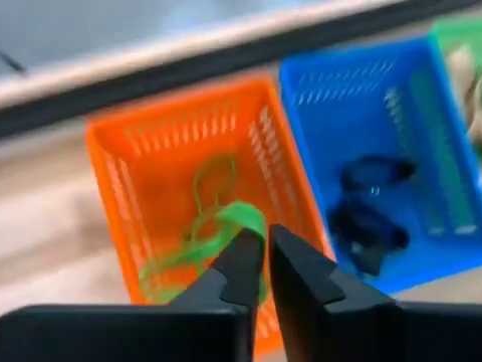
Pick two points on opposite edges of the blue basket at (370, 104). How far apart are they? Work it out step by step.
True size ~ 15.4 cm
Edge pixels: (352, 48), (429, 280)
Size in pixels = sqrt((429 - 352)**2 + (280 - 48)**2) = 244 px
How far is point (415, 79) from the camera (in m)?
0.233
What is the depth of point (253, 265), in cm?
7.4
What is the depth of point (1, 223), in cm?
22.0
